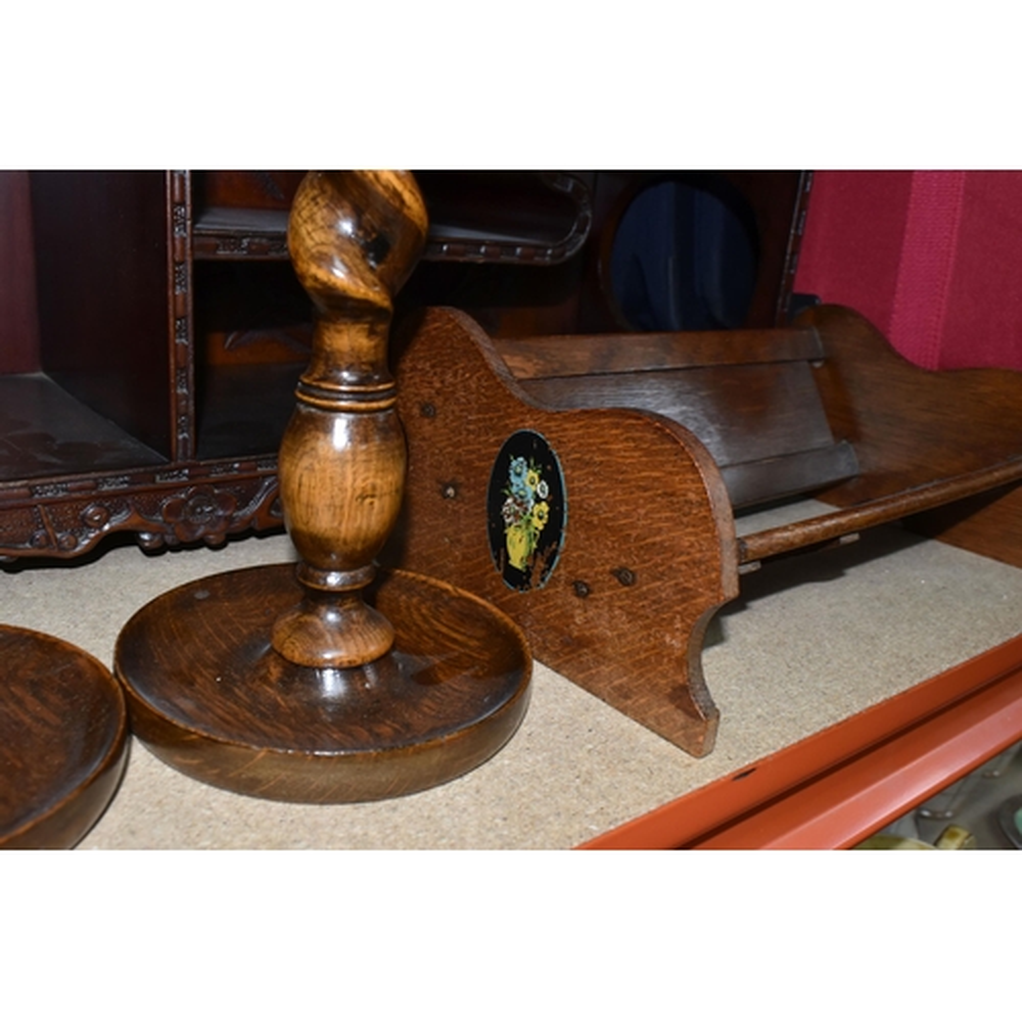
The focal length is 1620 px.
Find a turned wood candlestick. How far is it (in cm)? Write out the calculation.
Pixel: (330, 614)
Endpoints: (311, 798), (366, 172)
Span in pixels = √((366 - 311)² + (798 - 172)²) = 628 px
True span ≈ 20.0 cm
Distance = focal length · true span / span in pixels = 1620 · 20.0 / 628 = 51.6 cm
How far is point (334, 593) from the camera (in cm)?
53.4
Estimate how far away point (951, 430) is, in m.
0.752
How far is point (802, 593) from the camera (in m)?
0.701
